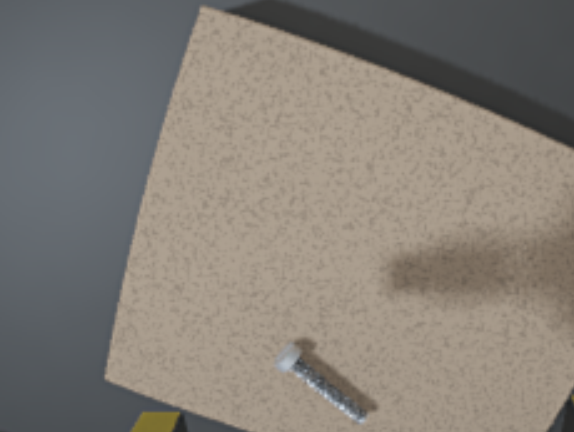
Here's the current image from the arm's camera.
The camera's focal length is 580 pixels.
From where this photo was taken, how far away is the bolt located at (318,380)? 20.6 cm
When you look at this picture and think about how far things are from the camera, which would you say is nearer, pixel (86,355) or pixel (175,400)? pixel (175,400)
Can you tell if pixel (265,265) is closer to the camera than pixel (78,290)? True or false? true
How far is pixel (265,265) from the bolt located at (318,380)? 4.6 cm
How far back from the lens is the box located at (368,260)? 20.0 cm
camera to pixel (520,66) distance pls 20.5 cm
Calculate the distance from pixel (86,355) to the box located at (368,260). 14.6 cm
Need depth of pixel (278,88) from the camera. 18.7 cm
